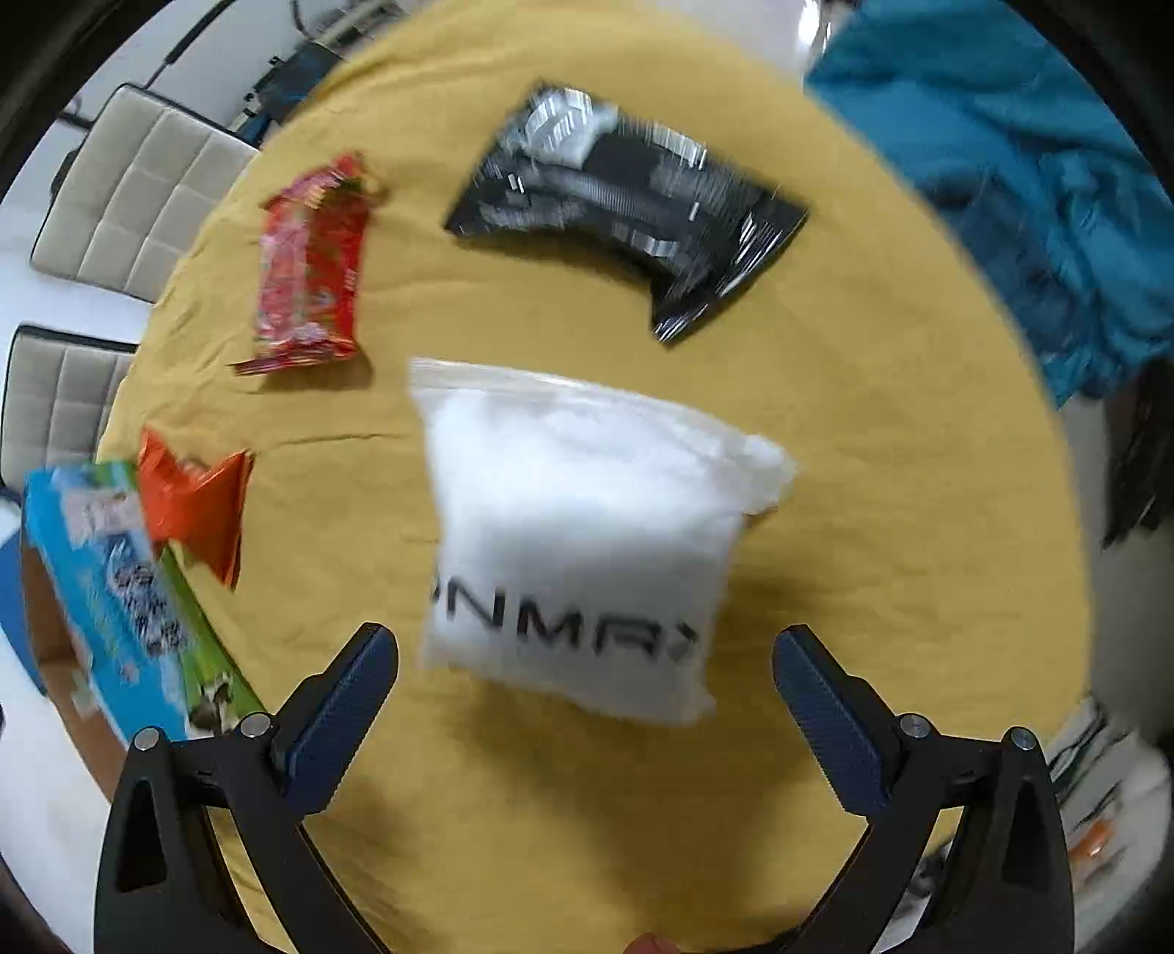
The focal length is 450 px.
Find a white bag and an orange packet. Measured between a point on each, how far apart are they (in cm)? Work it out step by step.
White bag: pixel (580, 529), depth ≈ 12.6 cm
Orange packet: pixel (195, 500), depth ≈ 18.8 cm
Gap across the image ≈ 22.2 cm
Depth gap = 18.8 − 12.6 = 6.2 cm
Straight-line distance = √(gap across the image² + depth gap²) = √(22.2² + 6.2²) = 23.0 cm
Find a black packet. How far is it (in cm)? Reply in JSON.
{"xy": [624, 206], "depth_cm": 14.6}
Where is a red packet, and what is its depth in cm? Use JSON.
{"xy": [312, 268], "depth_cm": 16.6}
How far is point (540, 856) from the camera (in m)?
0.204
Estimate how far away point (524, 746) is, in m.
0.194
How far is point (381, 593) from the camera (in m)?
0.196
